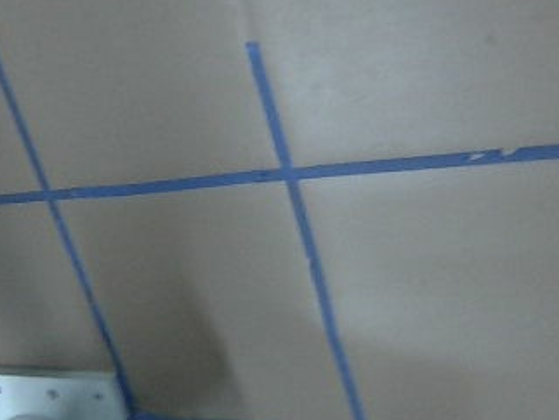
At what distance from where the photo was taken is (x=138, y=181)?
2.148ft

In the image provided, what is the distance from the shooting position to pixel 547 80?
47.7 cm

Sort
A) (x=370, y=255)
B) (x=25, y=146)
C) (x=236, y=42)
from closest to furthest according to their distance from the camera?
(x=236, y=42)
(x=370, y=255)
(x=25, y=146)

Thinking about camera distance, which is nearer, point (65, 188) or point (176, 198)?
point (176, 198)

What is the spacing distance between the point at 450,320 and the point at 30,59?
0.385 metres

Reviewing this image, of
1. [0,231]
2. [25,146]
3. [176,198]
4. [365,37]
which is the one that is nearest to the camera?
[365,37]

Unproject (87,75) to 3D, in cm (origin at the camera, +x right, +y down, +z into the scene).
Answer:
(-14.9, -10.5, 62.6)

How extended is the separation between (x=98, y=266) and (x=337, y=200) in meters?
0.254

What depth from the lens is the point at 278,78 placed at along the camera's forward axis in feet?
1.821

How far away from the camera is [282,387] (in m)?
0.695

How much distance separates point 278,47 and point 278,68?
15 mm

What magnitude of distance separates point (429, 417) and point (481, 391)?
2.13 inches

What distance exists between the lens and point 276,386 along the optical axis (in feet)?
2.288

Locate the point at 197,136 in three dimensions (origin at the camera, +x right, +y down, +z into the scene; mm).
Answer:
(-62, -56, 608)

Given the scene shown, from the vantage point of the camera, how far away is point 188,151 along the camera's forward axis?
619 millimetres

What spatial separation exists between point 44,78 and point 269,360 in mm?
297

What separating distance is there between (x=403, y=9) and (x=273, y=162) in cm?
15.5

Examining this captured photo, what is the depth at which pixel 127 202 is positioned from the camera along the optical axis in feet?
2.198

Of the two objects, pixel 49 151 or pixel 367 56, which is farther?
pixel 49 151

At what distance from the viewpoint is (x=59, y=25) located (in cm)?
61.4

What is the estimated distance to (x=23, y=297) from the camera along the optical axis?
0.788m

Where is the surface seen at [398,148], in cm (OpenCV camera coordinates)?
(8.1, -4.2, 54.1)

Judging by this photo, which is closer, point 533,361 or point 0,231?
point 533,361
